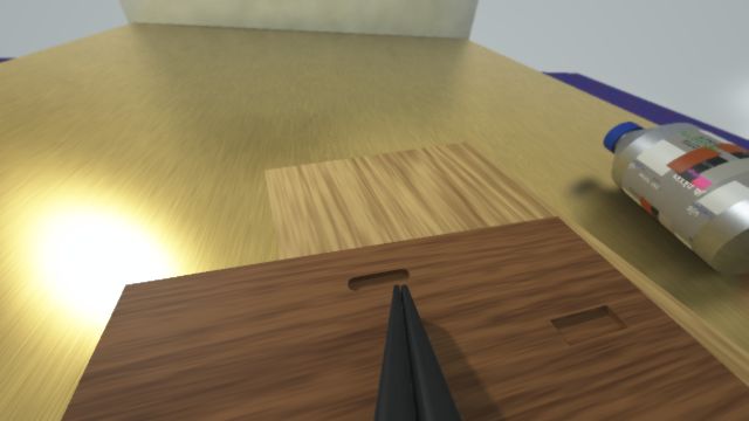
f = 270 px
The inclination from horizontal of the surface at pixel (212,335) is 0 deg.
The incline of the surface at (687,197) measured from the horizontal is 81 deg.
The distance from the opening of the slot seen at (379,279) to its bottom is 3 millimetres.
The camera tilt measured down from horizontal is 41 deg.
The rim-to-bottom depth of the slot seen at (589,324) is 3 millimetres.
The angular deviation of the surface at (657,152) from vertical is 30 deg.
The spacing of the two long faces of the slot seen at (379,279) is 7 millimetres.
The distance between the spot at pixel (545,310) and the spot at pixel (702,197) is 166 millimetres.
